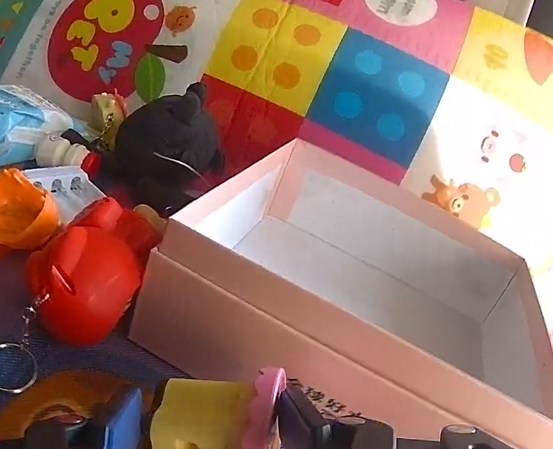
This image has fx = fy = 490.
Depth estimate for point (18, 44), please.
Maybe 445 millimetres.

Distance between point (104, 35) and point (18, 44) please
Approximately 98 millimetres.

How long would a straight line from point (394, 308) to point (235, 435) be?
Roughly 238 millimetres in a straight line.

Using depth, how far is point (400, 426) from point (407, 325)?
Somewhere around 144 millimetres.

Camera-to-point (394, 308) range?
Maybe 341 millimetres.

